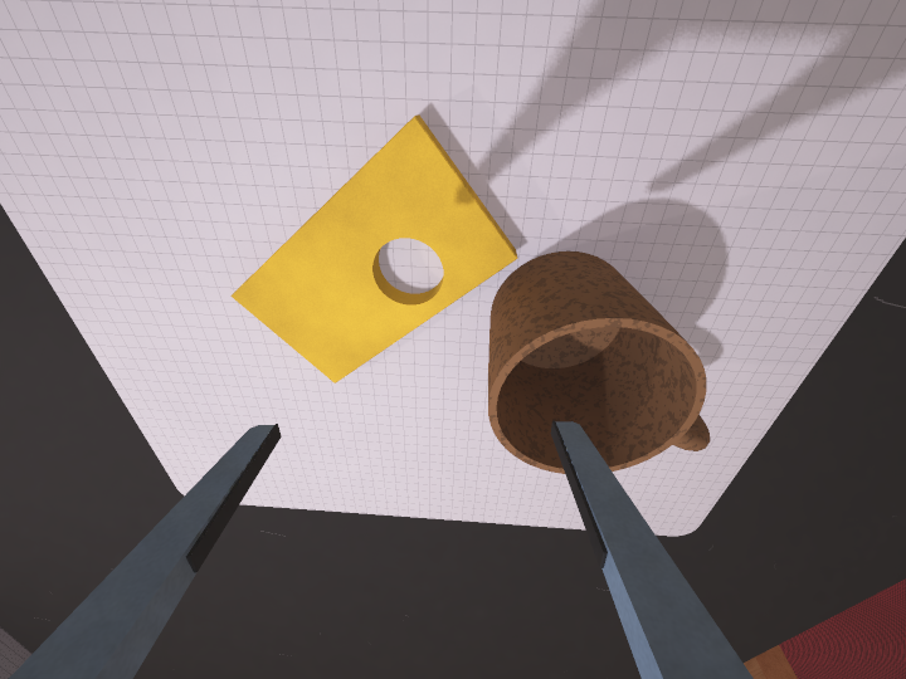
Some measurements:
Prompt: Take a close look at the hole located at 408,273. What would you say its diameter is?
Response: 0.035 m

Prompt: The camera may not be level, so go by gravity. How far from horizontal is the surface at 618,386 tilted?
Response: 87°

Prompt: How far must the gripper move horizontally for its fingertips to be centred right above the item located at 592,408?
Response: 0.069 m

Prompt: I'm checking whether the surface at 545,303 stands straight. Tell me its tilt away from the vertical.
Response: 2°

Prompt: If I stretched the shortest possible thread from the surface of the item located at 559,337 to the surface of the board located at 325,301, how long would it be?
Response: 0.008 m

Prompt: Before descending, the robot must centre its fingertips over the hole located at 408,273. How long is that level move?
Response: 0.019 m

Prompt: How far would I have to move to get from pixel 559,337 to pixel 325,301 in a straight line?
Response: 0.130 m

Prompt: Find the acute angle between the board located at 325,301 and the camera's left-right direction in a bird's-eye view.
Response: 38°

